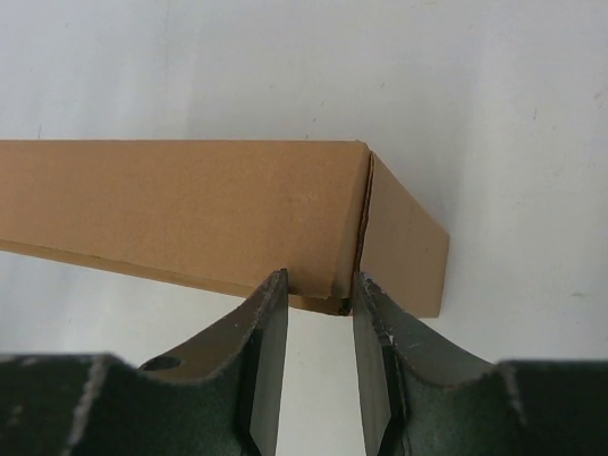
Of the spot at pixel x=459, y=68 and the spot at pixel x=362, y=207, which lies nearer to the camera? the spot at pixel x=362, y=207
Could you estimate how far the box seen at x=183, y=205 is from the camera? 0.184 m
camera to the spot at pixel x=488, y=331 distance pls 0.295 m
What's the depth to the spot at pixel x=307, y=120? 0.389 m
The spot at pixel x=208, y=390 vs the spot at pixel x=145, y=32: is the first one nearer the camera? yep
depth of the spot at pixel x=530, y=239 0.292 m
